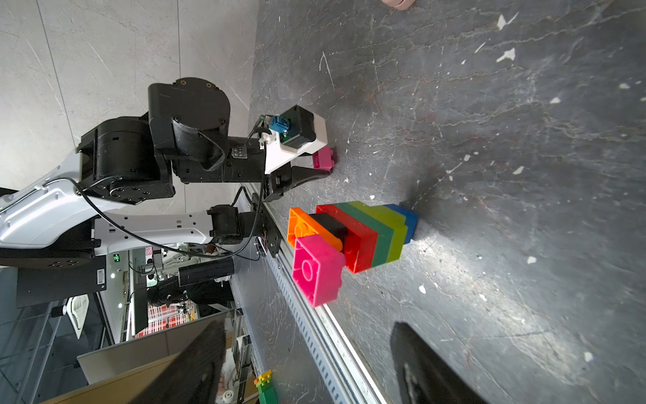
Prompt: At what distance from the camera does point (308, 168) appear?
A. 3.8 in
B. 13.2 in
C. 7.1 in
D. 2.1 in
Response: B. 13.2 in

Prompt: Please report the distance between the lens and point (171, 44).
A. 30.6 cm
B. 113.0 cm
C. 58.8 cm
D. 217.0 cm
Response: C. 58.8 cm

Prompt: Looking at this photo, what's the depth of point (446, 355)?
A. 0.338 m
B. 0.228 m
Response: B. 0.228 m

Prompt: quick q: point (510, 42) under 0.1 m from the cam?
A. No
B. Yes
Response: A. No

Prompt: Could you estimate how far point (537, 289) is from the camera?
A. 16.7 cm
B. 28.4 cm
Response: A. 16.7 cm

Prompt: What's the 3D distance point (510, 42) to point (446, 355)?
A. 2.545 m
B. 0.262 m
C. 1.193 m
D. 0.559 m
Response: B. 0.262 m

